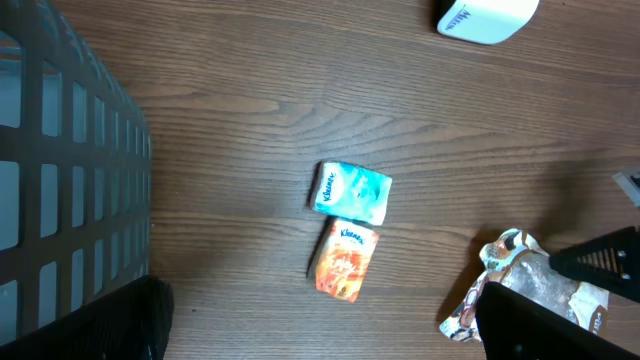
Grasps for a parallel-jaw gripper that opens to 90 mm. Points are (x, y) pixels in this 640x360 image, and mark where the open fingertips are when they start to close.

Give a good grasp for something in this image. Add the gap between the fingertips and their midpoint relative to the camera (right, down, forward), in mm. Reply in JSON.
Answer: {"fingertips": [[306, 227], [384, 241]], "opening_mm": 89, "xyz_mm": [26, 58, 350]}

